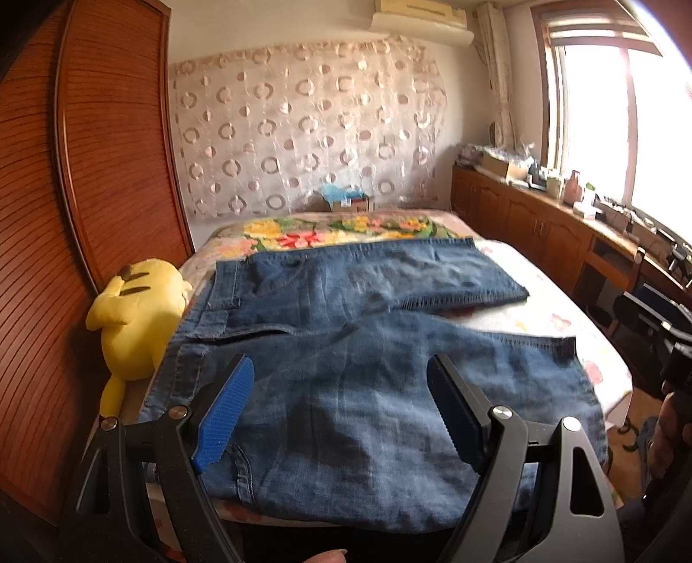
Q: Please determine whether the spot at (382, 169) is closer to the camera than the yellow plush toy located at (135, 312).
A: no
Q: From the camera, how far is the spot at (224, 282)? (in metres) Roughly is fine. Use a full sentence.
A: The spot at (224, 282) appears at a camera distance of 0.44 metres.
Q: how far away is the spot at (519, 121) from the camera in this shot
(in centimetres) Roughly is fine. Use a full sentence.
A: From where the picture was taken, the spot at (519, 121) is about 144 centimetres away.
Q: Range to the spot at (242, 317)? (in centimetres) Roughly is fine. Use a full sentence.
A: Seen from the camera, the spot at (242, 317) lies at a depth of 36 centimetres.
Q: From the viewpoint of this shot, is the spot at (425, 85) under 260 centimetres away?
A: yes
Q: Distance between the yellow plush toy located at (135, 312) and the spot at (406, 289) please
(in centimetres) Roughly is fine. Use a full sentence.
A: In the real scene, the yellow plush toy located at (135, 312) and the spot at (406, 289) are separated by 55 centimetres, point to point.
